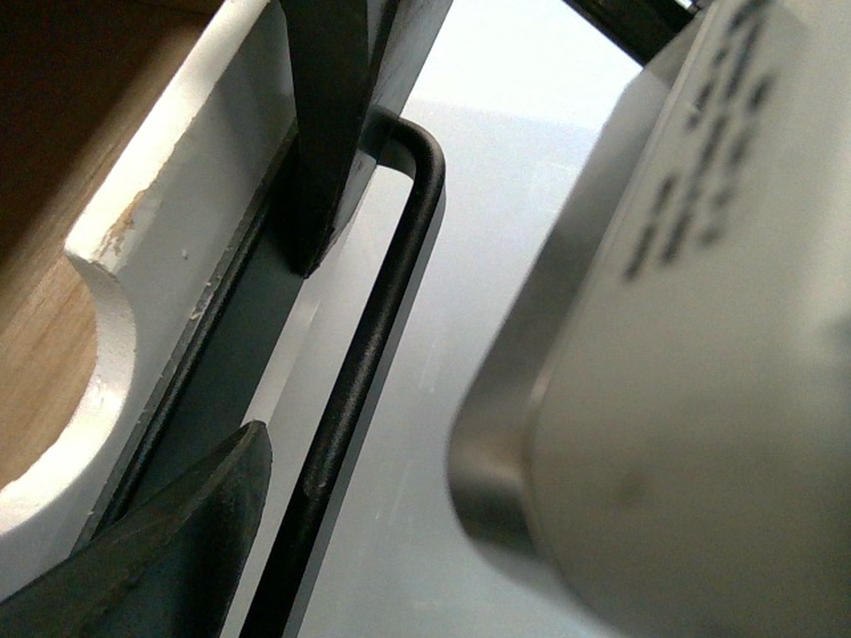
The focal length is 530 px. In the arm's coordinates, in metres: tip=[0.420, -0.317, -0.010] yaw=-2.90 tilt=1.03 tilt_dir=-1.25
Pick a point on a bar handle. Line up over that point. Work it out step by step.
Bar handle: at (372, 344)
Where the gripper would land: (471, 438)
Gap right in the image ≈ -0.017 m
Gap up in the image ≈ 0.014 m
Image right, in the arm's axes = (cos(yaw), sin(yaw)) = (cos(-2.90), sin(-2.90)) = (-0.971, -0.239)
Image up, in the arm's axes = (-sin(yaw), cos(yaw)) = (0.239, -0.971)
Move = gap right × image right + gap up × image up = -0.017 × (-0.971, -0.239) + 0.014 × (0.239, -0.971) = (0.020, -0.010) m
Goal = tip + move = (0.420, -0.317) + (0.020, -0.010) = (0.440, -0.327) m
Distance to move = √(0.020² + (-0.010)²) = 0.022 m
Lined up already (within 0.02 m)? 0.022 ≥ 0.02, so no
